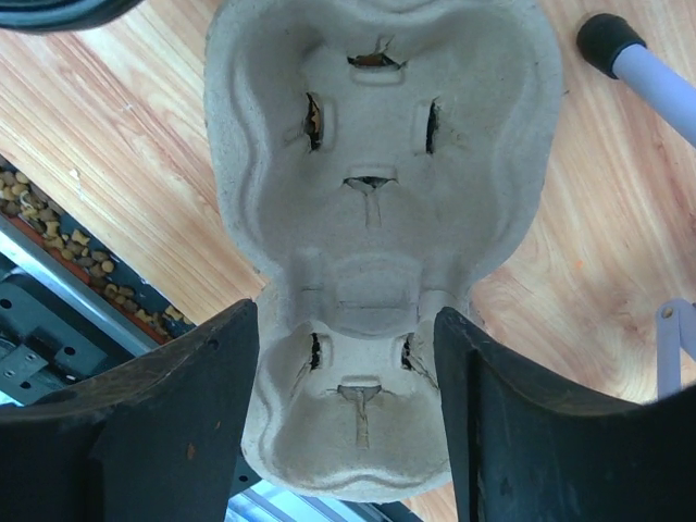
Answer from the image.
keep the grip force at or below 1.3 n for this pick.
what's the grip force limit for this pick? 1.3 n
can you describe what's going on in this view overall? a grey moulded pulp drink carrier sits on a light wood-look surface, with two dark gripper fingers reaching in around its lower end. on the left there's a gap with lots of small brown kibble-like bits next to some metal and black hardware. a pale purple rod with a black tip pokes in at the upper right.
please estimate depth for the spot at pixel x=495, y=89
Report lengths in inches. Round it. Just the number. 6
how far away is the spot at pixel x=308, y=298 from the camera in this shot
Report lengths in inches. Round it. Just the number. 7
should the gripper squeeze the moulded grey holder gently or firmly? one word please gently
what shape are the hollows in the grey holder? they're rounded, bowl-like hollows with wavy sides.
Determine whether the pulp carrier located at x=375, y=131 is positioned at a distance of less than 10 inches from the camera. yep
